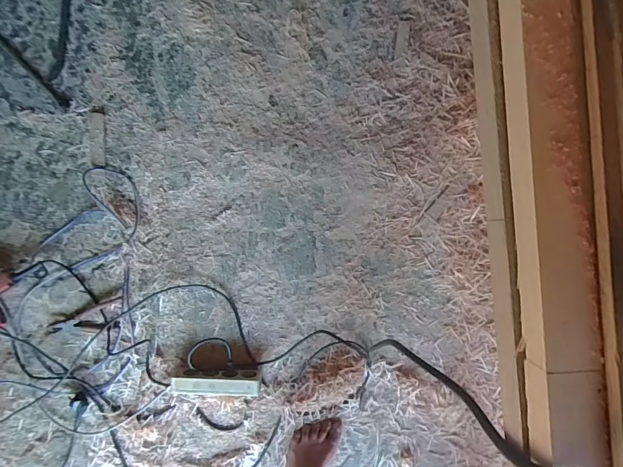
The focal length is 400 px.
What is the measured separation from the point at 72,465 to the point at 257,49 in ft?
3.523

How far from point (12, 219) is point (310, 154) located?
733 millimetres

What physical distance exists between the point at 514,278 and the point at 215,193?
817mm

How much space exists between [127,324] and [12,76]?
2.128ft

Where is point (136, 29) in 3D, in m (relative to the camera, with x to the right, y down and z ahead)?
(-0.410, -0.479, 0.928)

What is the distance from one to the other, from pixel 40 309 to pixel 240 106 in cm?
68.3

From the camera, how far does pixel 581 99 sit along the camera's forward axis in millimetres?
182

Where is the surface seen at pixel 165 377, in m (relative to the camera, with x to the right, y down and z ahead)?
(-0.348, 0.342, 0.944)

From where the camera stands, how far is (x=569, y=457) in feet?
0.605

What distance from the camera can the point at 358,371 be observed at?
95.1cm

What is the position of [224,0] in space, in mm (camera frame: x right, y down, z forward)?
(-204, -544, 925)

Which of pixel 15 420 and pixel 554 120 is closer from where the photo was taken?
pixel 554 120

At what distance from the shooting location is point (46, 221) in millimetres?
942

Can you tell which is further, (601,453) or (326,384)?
(326,384)

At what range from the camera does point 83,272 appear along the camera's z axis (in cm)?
93.5

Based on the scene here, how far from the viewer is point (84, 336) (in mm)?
965

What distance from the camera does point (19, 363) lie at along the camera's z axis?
91.0cm

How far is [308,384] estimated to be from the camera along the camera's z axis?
937 mm

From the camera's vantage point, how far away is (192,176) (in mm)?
939

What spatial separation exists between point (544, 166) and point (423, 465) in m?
0.979
